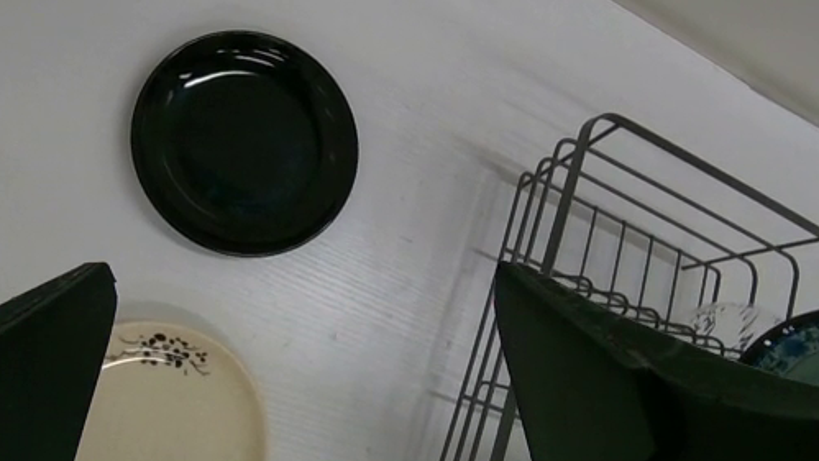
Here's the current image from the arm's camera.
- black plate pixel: (243,141)
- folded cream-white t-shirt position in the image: no folded cream-white t-shirt in view
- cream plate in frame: yes
